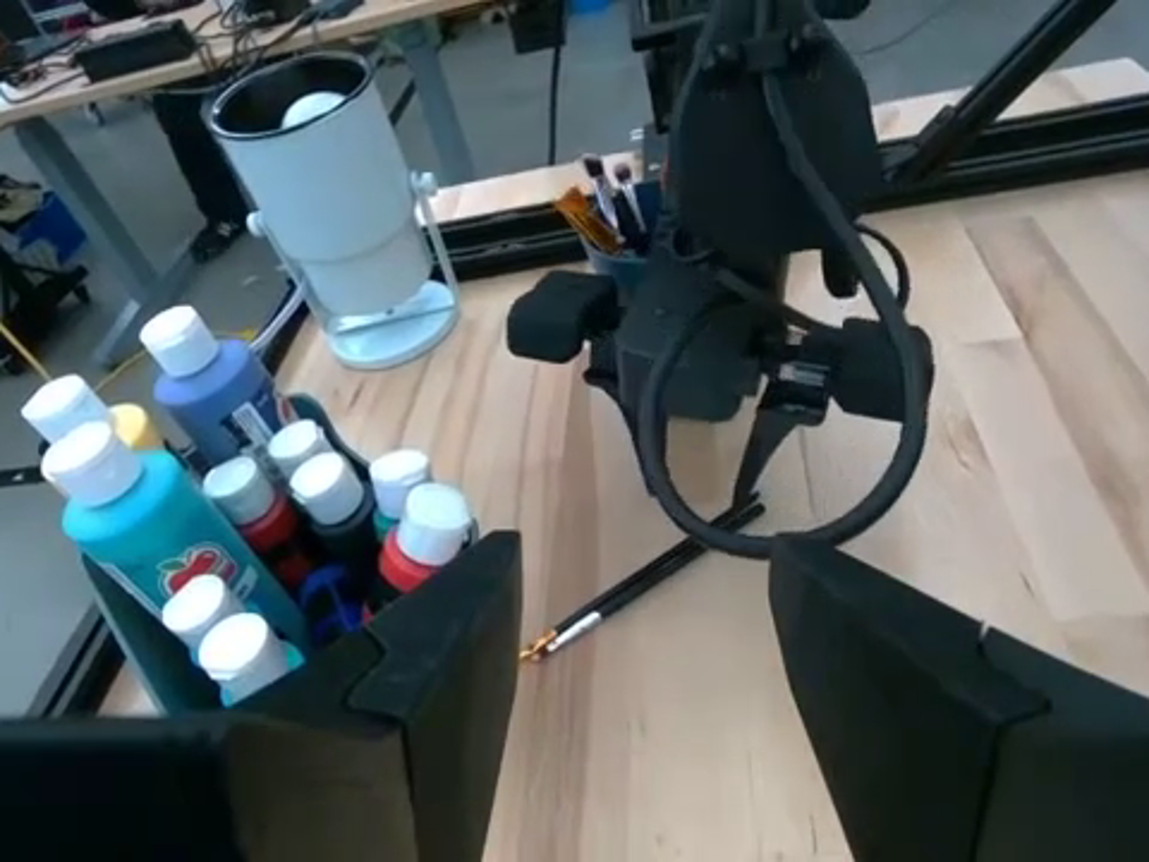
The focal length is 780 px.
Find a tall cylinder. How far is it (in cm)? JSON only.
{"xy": [321, 168], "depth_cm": 48.0}
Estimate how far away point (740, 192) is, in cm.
24.8
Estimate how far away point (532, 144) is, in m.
2.845
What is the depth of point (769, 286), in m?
0.290
